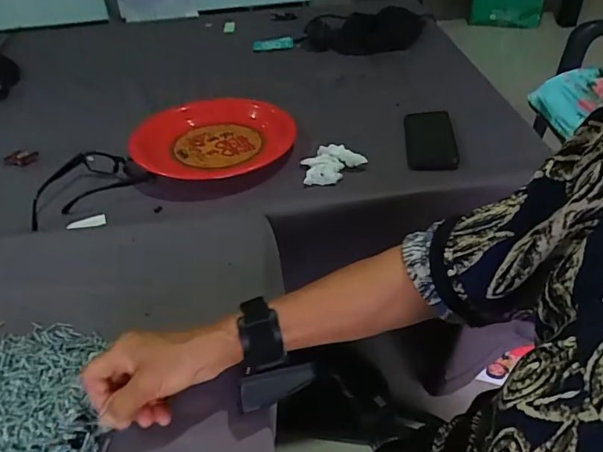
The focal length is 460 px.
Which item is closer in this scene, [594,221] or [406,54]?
[594,221]

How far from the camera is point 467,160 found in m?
0.99

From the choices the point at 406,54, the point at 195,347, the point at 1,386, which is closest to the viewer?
the point at 195,347

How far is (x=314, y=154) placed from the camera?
0.72m

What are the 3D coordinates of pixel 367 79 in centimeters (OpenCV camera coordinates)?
(13.0, -28.5, 88.8)

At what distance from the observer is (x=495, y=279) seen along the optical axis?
30.8 centimetres

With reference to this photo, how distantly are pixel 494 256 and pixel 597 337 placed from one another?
0.10 meters

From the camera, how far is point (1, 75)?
1.10m

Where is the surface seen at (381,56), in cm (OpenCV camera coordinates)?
(16.4, -34.7, 93.2)

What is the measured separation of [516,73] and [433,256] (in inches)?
61.86

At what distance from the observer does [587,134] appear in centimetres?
25.2

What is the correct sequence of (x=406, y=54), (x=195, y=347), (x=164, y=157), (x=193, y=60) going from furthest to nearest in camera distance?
(x=193, y=60)
(x=406, y=54)
(x=164, y=157)
(x=195, y=347)

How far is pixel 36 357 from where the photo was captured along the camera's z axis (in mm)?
478

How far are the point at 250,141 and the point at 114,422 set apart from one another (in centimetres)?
49.9

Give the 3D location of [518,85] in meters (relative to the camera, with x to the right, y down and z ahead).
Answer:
(0.826, -0.536, 1.689)

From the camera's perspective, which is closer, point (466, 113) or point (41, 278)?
point (41, 278)

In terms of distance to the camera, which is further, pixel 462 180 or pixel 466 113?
pixel 466 113

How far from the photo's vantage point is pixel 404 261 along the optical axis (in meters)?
0.40

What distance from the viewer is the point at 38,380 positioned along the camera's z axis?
45.8 centimetres

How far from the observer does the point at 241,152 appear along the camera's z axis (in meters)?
0.78

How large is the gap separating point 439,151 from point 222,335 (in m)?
0.44

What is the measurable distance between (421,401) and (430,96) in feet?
2.07

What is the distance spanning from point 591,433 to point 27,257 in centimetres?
60.2
